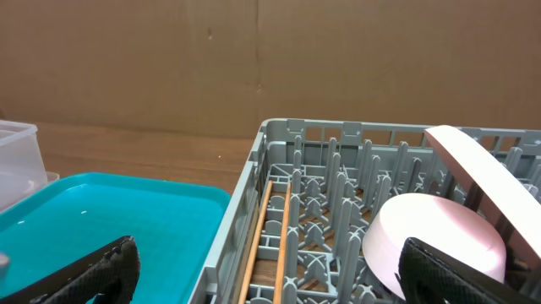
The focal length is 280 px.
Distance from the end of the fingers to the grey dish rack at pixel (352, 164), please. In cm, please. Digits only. 41.7
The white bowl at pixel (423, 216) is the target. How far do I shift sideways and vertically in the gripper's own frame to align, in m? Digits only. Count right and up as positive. (+0.143, -0.089)
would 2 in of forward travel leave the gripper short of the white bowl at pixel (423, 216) Yes
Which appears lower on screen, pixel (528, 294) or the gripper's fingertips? Pixel (528, 294)
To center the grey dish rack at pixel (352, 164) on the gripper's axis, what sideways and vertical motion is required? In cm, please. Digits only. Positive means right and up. (+14.6, -15.1)
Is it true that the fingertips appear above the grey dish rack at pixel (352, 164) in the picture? No
